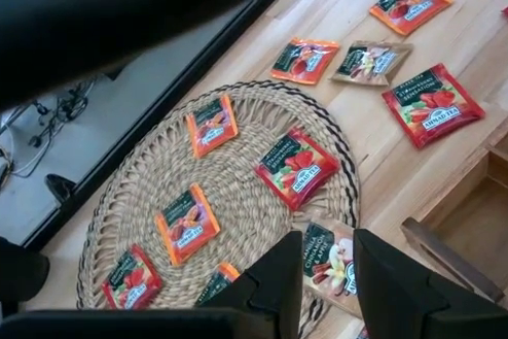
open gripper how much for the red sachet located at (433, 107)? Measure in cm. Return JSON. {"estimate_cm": 6.3}
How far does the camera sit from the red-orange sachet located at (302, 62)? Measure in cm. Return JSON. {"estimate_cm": 40.8}
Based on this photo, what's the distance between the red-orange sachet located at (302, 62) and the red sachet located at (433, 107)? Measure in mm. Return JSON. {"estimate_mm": 176}
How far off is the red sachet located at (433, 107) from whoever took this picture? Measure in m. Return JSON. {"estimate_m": 0.306}
